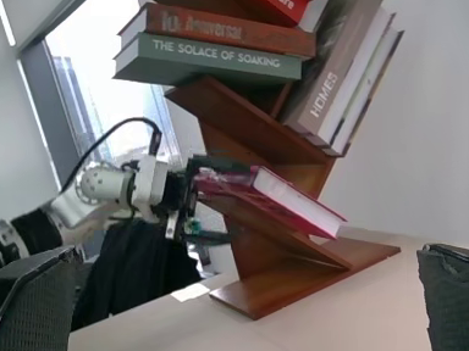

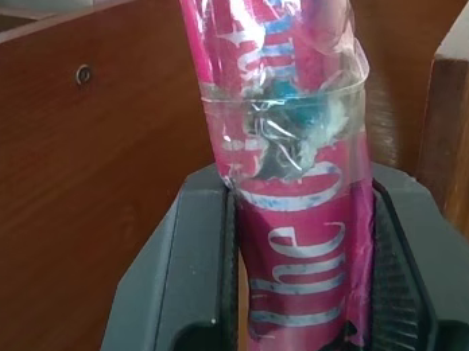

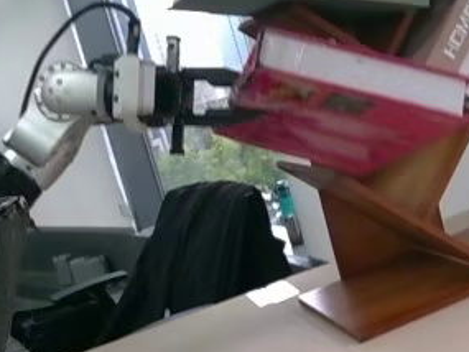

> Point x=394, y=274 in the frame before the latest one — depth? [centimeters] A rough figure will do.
Roughly 7 cm from the viewpoint.
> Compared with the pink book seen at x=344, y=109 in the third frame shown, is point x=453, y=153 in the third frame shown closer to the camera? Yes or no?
No.
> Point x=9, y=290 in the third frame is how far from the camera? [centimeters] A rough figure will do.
Around 9 cm.
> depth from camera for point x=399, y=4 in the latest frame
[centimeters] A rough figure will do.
Roughly 63 cm.
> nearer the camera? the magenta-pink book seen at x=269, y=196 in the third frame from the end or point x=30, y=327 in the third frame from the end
Point x=30, y=327 in the third frame from the end is closer to the camera.
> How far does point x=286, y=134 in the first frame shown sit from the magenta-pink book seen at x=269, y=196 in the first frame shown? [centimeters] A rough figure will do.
Straight line: 16 cm.
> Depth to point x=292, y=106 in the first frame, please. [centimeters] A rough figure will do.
70 cm from the camera.
